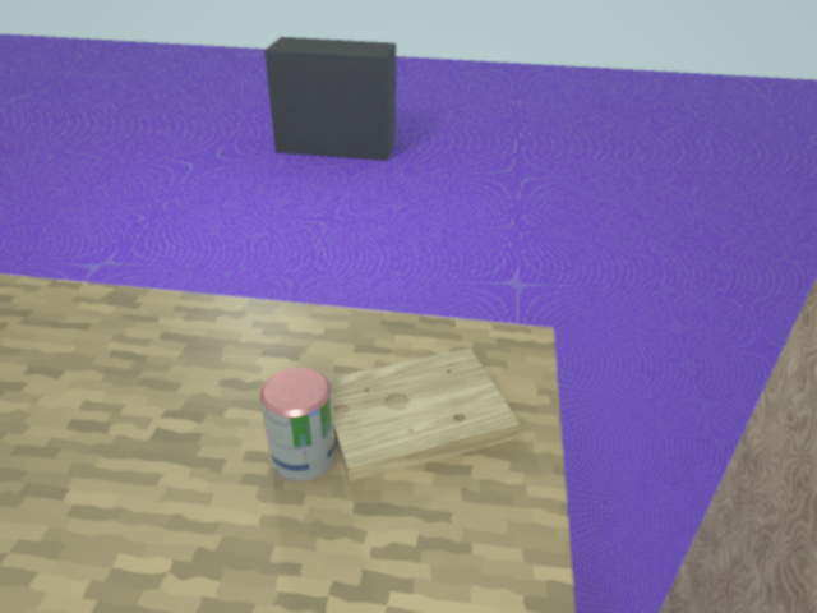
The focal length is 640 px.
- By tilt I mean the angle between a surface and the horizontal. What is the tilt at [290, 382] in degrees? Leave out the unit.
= 0
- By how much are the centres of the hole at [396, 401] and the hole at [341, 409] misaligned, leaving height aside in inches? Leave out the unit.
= 2.7
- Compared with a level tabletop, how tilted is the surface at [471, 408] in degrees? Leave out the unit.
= 0
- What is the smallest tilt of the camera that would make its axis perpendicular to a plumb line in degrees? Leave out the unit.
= 36
